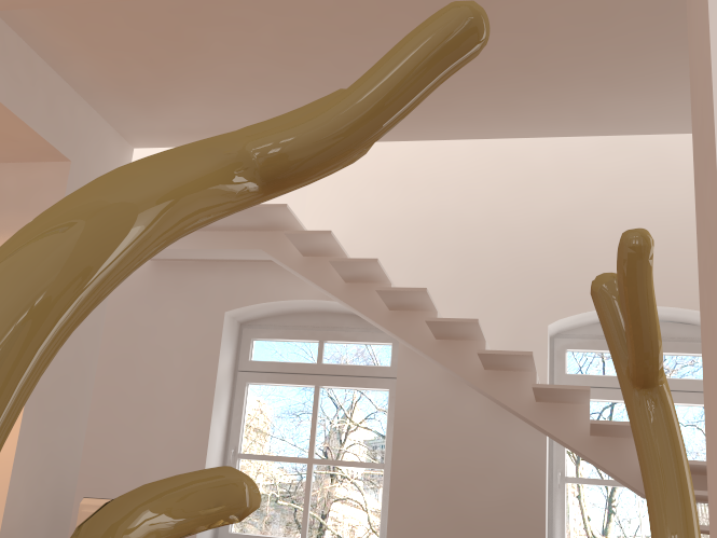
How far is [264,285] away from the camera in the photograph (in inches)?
275

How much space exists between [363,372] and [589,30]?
3299 millimetres

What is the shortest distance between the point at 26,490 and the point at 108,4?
8.38 feet

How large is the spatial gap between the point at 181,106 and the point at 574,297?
9.46 feet

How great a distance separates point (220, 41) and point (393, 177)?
2509 mm

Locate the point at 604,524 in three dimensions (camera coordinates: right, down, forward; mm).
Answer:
(1983, 2064, 8004)

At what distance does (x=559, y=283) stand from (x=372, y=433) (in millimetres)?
2788

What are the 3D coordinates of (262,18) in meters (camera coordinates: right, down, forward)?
(-0.46, -1.20, 4.52)

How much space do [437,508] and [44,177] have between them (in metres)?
3.21

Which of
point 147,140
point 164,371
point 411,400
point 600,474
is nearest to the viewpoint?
point 147,140

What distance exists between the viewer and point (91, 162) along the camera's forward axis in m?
5.60

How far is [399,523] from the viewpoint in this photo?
628 centimetres

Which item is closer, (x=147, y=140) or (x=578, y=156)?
(x=147, y=140)

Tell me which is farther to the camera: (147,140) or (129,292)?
(129,292)

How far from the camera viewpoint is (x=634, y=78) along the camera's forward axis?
4831 mm

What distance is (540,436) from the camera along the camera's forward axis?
6.26 meters

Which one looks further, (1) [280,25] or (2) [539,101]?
(2) [539,101]

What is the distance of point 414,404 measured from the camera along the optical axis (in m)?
6.49

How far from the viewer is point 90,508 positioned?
4.87 m

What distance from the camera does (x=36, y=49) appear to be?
16.2ft

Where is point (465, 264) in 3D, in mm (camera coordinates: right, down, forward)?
(738, -33, 6709)

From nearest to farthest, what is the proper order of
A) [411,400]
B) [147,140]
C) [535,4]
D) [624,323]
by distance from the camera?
[624,323] → [535,4] → [147,140] → [411,400]

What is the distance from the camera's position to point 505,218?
22.1 ft
